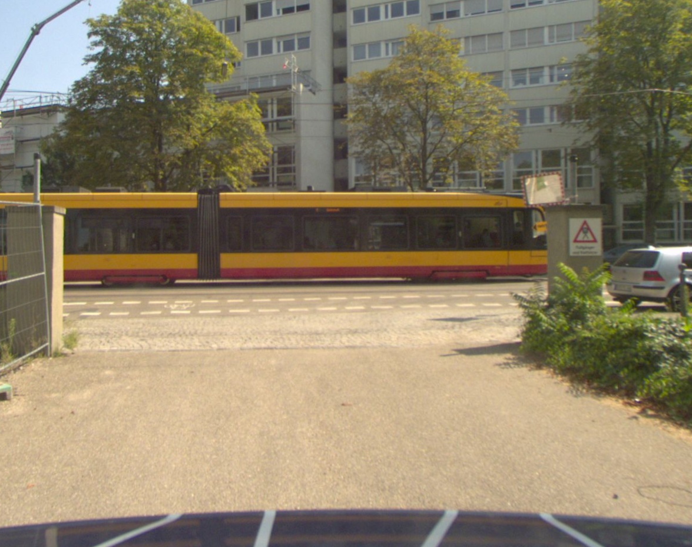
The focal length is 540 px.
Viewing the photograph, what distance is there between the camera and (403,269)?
1967 centimetres

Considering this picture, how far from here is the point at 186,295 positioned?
1622 cm

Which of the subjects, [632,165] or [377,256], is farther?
[632,165]

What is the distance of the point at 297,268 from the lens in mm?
18878

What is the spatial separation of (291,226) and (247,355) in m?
11.2

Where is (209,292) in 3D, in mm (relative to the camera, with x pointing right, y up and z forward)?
(-4560, -603, 17309)

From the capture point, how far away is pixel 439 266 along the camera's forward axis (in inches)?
786

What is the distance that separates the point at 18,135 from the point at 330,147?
24.0 metres

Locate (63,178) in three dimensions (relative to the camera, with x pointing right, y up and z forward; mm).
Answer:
(-15580, 5182, 27306)

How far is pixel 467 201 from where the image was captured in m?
20.1

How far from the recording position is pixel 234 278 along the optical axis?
1842 centimetres

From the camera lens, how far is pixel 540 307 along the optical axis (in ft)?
25.4

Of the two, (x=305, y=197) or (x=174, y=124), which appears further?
(x=174, y=124)

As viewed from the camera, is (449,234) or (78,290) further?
(449,234)

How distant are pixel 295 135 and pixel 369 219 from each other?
1476cm

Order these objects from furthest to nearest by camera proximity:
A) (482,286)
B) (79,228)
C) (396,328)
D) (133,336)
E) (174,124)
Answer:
(174,124), (482,286), (79,228), (396,328), (133,336)

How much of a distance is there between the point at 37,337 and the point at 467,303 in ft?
35.1

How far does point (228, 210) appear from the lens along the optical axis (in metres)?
18.2

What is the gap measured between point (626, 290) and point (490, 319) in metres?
3.57

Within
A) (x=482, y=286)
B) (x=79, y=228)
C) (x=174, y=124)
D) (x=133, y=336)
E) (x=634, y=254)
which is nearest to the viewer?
(x=133, y=336)

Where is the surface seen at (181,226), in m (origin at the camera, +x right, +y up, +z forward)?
(-5.76, 1.63, 17.83)

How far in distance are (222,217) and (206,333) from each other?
28.8 ft

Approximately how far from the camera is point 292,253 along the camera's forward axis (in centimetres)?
1879
